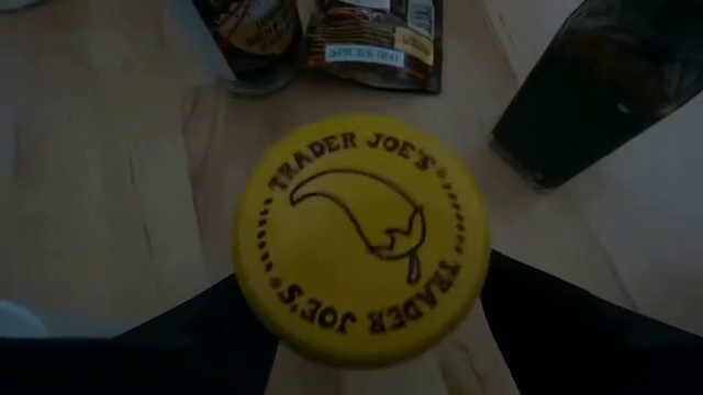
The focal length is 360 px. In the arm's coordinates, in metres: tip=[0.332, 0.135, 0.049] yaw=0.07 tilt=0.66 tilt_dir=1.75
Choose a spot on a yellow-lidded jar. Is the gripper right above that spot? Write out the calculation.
Yellow-lidded jar: at (363, 237)
Going straight down, the gripper lands at: (388, 261)
Gap right in the picture ~ -0.005 m
Gap up in the picture ~ -0.002 m
Picture right, in the arm's axes = (cos(yaw), sin(yaw)) = (cos(0.07), sin(0.07)) = (0.998, 0.070)
Picture up, in the arm's axes = (-sin(yaw), cos(yaw)) = (-0.070, 0.998)
Move = gap right * picture right + gap up * picture up = -0.005 * (0.998, 0.070) + (-0.002) * (-0.070, 0.998) = (-0.005, -0.002) m
Goal = tip + move = (0.332, 0.135) + (-0.005, -0.002) = (0.327, 0.133) m
Length of the move = sqrt((-0.005)**2 + (-0.002)**2) = 0.005 m
Lined up (within 0.02 m)? 0.005 < 0.02, so yes
